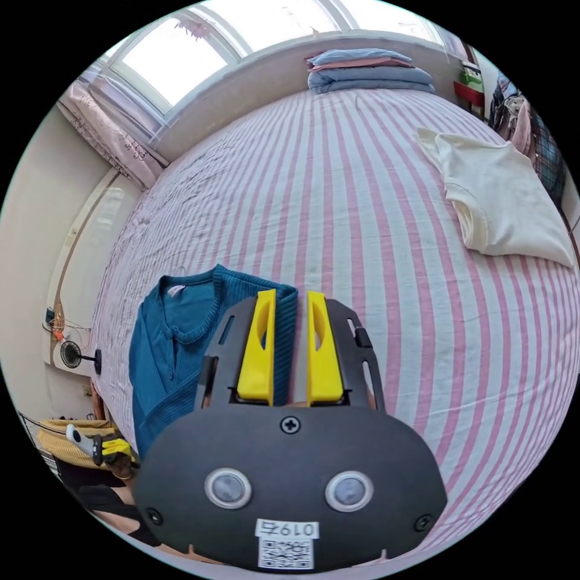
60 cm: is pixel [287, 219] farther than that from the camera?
Nope.

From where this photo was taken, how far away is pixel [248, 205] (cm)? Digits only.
34.7

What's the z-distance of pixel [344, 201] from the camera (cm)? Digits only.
24.8

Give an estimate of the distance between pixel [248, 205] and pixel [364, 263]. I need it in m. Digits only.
0.288

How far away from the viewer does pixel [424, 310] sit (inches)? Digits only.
6.3

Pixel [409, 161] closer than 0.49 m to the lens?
Yep.

